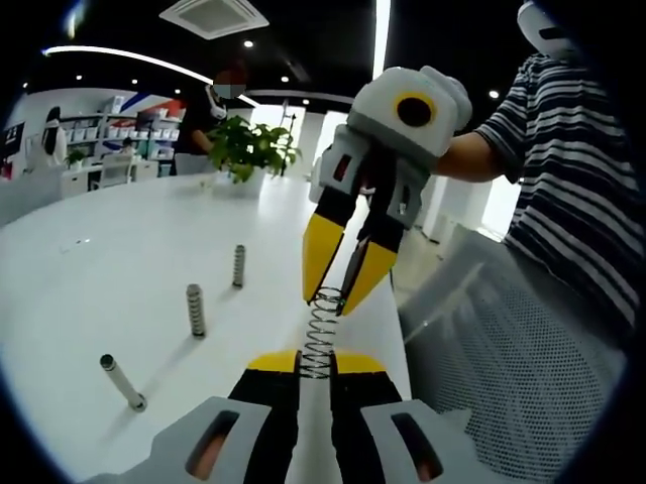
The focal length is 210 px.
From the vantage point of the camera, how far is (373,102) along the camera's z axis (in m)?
0.115

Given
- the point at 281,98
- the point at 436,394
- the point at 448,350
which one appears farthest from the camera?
the point at 281,98

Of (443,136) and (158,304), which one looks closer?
(443,136)

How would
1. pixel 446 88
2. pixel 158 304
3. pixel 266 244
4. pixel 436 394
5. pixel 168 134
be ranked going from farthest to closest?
pixel 168 134 → pixel 266 244 → pixel 158 304 → pixel 436 394 → pixel 446 88

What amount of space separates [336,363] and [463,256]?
0.830 feet

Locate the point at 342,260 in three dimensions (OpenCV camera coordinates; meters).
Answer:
(0.047, 0.022, 0.423)

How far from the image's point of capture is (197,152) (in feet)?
3.715

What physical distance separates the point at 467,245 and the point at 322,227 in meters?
0.238

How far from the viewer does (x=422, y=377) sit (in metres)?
0.214

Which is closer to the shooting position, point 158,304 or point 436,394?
point 436,394

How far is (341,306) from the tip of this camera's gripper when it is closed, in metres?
0.028

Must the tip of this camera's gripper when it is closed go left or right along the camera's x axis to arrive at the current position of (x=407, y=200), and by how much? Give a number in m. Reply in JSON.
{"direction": "right", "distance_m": 0.060}

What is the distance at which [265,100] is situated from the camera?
14.385 feet

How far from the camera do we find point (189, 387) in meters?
0.122

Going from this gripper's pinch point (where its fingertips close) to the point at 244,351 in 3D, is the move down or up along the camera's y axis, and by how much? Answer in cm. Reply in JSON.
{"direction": "down", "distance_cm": 3.8}

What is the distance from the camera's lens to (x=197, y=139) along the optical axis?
1081 millimetres

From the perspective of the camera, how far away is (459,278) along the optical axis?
248 millimetres

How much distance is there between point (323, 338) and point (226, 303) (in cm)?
12.1

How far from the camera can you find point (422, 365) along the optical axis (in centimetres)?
23.4

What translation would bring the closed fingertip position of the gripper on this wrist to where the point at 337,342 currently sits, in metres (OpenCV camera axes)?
(0.017, 0.043, 0.102)

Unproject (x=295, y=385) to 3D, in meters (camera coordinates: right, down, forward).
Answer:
(-0.009, 0.054, 0.072)

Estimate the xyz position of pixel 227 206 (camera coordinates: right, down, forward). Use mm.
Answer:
(-287, -137, 620)

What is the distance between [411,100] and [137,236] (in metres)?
0.472

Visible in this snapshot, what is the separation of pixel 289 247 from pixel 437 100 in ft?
1.213

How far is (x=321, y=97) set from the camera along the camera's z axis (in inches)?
156.64

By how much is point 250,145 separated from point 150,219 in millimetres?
478
